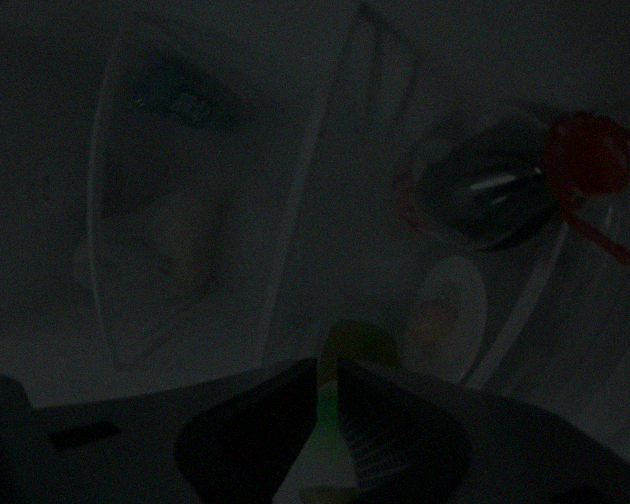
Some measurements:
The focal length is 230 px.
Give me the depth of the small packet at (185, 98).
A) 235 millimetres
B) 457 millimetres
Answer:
A)
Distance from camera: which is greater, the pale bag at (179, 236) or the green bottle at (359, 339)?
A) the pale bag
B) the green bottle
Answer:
A)
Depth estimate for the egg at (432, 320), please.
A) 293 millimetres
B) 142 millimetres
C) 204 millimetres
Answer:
C)
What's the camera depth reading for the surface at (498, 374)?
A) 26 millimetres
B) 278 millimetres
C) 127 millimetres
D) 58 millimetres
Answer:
C)
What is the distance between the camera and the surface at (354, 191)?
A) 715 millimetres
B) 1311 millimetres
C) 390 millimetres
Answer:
C)
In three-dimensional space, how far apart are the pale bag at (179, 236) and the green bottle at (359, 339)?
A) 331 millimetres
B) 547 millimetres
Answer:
A)
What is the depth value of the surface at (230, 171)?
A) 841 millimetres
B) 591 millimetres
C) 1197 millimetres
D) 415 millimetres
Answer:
D)
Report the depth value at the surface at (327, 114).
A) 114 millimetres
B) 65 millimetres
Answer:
A)
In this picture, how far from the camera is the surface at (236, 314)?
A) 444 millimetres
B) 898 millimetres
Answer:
A)
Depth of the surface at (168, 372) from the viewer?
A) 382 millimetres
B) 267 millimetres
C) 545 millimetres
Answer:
B)
